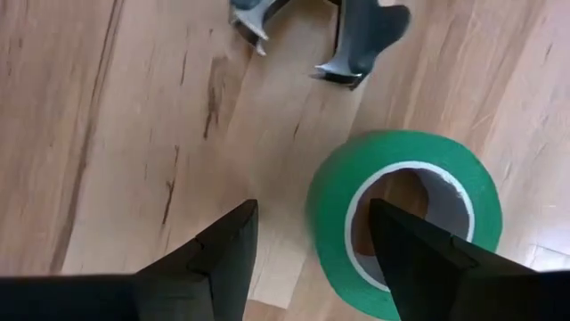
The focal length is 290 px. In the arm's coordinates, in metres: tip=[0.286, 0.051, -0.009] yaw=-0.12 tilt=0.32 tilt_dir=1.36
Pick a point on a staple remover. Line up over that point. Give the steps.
Staple remover: at (362, 40)
Going straight down, the gripper lands at: (318, 210)
Error right in the image ~ 0.010 m
Error up in the image ~ 0.055 m
Image right, in the arm's axes = (cos(yaw), sin(yaw)) = (cos(-0.12), sin(-0.12)) = (0.993, -0.120)
Image up, in the arm's axes = (-sin(yaw), cos(yaw)) = (0.120, 0.993)
Move = error right * image right + error up * image up = 0.010 * (0.993, -0.120) + 0.055 * (0.120, 0.993) = (0.017, 0.053) m
New position = tip + move = (0.286, 0.051) + (0.017, 0.053) = (0.303, 0.104) m
Distance to move = sqrt(0.017**2 + 0.053**2) = 0.056 m
Already lined up (within 0.02 m)? 0.056 >= 0.02, so no
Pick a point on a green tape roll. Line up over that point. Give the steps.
Green tape roll: at (408, 147)
Going straight down, the gripper lands at: (318, 210)
Error right in the image ~ 0.026 m
Error up in the image ~ 0.023 m
Image right, in the arm's axes = (cos(yaw), sin(yaw)) = (cos(-0.12), sin(-0.12)) = (0.993, -0.120)
Image up, in the arm's axes = (-sin(yaw), cos(yaw)) = (0.120, 0.993)
Move = error right * image right + error up * image up = 0.026 * (0.993, -0.120) + 0.023 * (0.120, 0.993) = (0.029, 0.020) m
New position = tip + move = (0.286, 0.051) + (0.029, 0.020) = (0.315, 0.071) m
Distance to move = sqrt(0.029**2 + 0.020**2) = 0.035 m
Already lined up (within 0.02 m)? 0.035 >= 0.02, so no
